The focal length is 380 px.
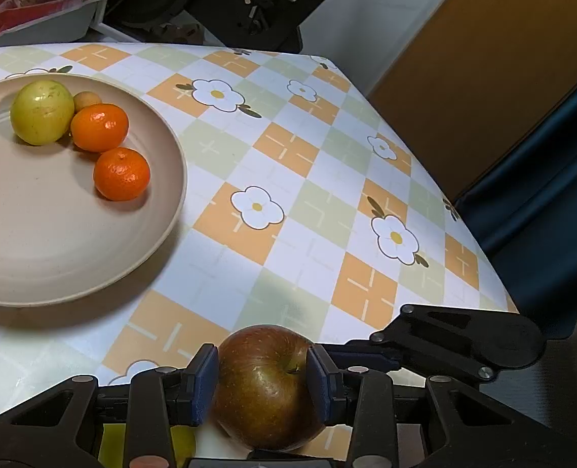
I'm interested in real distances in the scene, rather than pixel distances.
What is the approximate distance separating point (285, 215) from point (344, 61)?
3.973 feet

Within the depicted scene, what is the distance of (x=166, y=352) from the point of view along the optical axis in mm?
195

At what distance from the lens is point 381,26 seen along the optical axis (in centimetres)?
117.1

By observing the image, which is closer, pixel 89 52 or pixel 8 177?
pixel 8 177

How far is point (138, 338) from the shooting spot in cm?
19.1

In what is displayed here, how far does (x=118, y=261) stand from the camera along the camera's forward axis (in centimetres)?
19.6

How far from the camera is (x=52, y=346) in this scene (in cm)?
16.4

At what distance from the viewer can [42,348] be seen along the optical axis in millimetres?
161

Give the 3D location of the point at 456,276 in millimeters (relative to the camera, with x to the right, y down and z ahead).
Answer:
(175, 41, 366)

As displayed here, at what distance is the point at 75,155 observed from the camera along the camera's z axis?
23.2 cm

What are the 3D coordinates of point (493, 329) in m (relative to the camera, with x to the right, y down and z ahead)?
(0.114, 0.050, 0.183)

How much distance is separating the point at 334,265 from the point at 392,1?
120.8 cm

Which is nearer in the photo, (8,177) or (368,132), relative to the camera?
(8,177)

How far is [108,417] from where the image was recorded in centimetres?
8.7

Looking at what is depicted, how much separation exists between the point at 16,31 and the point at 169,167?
3.072ft

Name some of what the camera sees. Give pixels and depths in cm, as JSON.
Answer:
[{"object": "dark red round apple", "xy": [268, 387], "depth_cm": 14.4}, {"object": "counter", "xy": [318, 205], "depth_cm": 32.4}, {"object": "beige round plate", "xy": [40, 271], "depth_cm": 17.9}]

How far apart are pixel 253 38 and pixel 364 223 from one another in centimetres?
96.2

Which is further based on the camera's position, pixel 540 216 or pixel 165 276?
pixel 540 216
